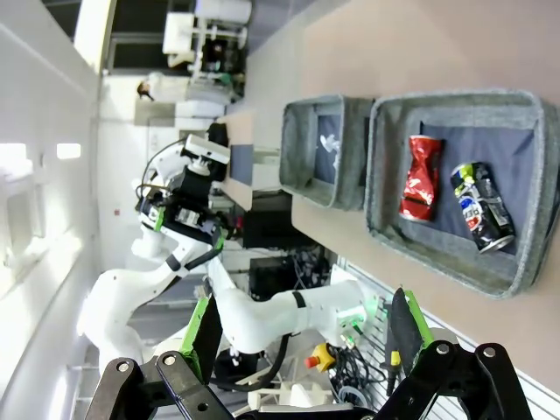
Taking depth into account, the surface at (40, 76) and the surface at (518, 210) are 361.0cm apart.
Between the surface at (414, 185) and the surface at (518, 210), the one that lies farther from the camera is the surface at (414, 185).
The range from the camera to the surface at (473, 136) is 37.0cm.
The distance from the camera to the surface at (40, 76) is 233.2cm.
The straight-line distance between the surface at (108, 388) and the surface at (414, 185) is 45.2cm.
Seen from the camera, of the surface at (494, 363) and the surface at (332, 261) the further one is the surface at (332, 261).
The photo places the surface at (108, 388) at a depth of 8.0cm.
